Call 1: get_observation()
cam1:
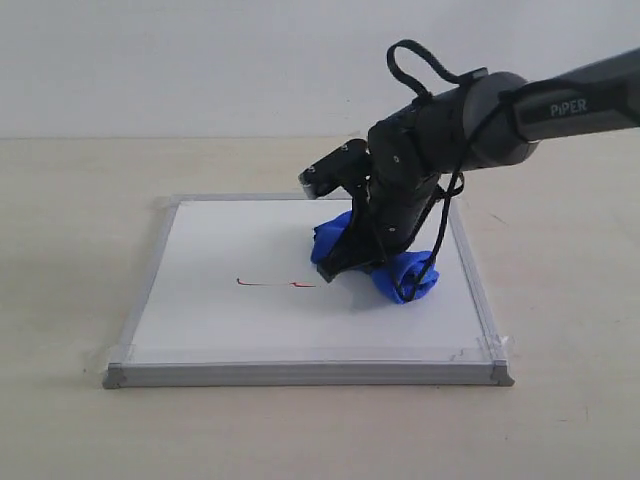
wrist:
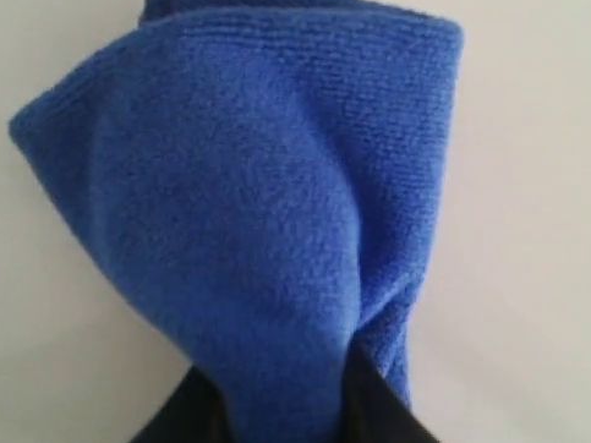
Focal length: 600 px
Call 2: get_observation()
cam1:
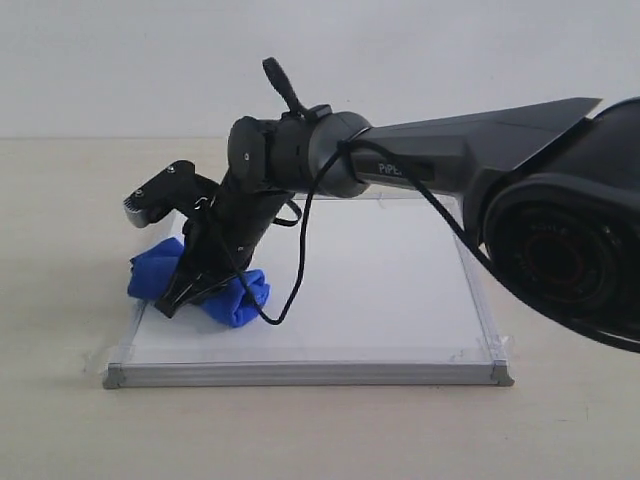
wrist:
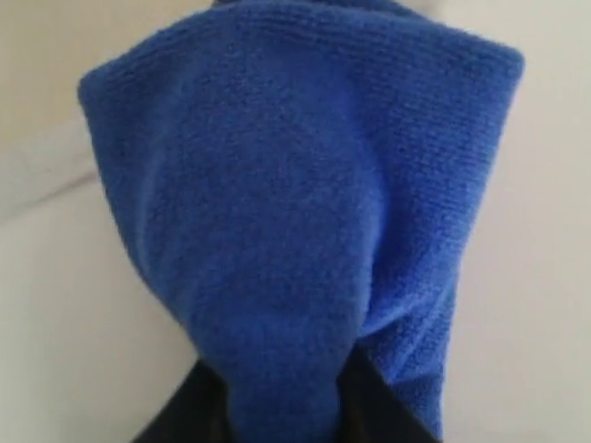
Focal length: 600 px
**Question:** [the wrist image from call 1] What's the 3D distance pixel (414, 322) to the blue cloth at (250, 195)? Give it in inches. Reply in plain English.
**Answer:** Estimated: 2.8 inches.

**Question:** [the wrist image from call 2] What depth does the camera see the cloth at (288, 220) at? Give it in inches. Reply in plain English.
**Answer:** 3.9 inches or so.

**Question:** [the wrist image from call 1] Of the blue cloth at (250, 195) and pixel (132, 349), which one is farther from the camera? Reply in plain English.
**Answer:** I think pixel (132, 349).

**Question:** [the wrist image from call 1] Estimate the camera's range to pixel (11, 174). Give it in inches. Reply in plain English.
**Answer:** It's roughly 5.1 inches from the lens.

